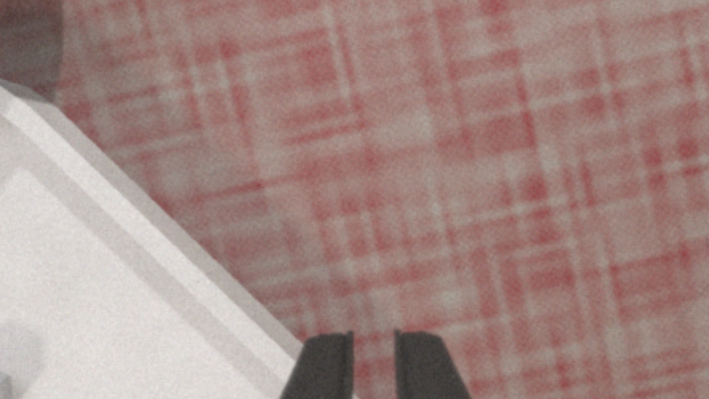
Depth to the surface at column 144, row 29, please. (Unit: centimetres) I'd say 20.5 centimetres.
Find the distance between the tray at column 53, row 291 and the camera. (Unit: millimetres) Approximately 216 millimetres.
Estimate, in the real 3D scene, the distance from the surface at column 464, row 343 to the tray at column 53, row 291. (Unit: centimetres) They're about 13.3 centimetres apart.
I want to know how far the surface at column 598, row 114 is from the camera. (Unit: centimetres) Its depth is about 19.8 centimetres.
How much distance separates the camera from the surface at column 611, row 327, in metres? Depth: 0.208 metres.
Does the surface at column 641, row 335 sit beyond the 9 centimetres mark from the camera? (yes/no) Yes
